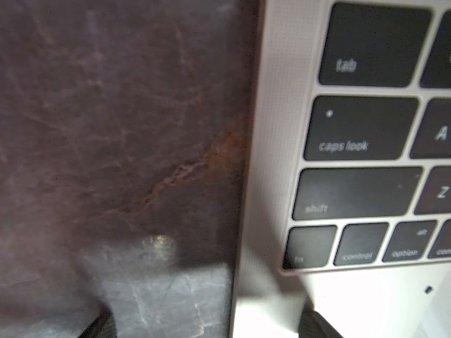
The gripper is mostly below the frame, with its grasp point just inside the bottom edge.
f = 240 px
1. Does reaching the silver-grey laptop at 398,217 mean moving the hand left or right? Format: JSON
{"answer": "right"}
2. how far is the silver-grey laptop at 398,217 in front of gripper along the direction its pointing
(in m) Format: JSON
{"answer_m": 0.006}
